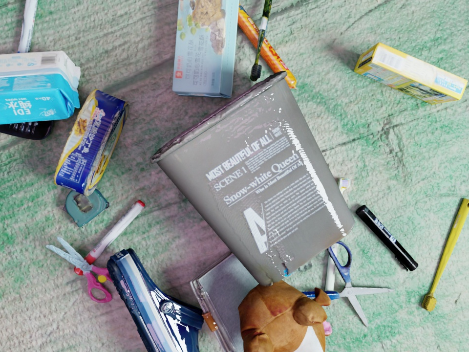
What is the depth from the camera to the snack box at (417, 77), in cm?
65.5
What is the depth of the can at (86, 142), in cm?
64.0
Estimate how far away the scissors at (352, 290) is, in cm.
69.5
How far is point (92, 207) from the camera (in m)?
0.658
